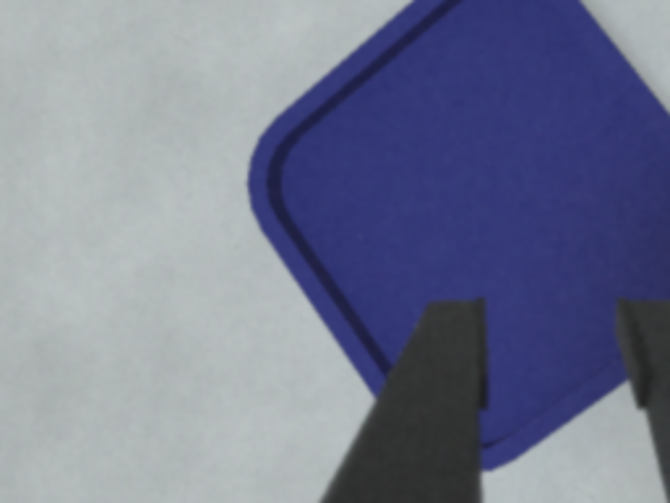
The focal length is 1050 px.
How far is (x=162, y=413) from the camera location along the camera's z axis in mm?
355

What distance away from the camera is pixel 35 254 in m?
0.37

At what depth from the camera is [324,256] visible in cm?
32.7

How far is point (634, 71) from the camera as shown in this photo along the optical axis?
27.8cm

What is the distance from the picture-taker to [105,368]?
363 millimetres

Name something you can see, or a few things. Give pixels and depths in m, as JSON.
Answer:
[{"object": "tray", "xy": [496, 194], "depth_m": 0.305}]

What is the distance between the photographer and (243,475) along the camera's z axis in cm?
34.4

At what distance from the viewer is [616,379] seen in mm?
283
